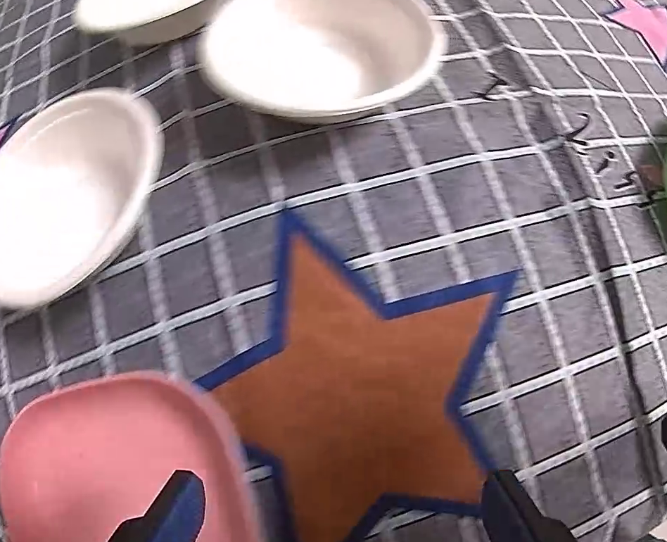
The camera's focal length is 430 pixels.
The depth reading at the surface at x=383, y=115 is 24.0 centimeters.
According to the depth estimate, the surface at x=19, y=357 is 20.2 centimeters from the camera.
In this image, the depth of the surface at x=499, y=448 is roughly 18.4 centimeters.
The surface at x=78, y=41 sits 28.5 centimeters from the camera.
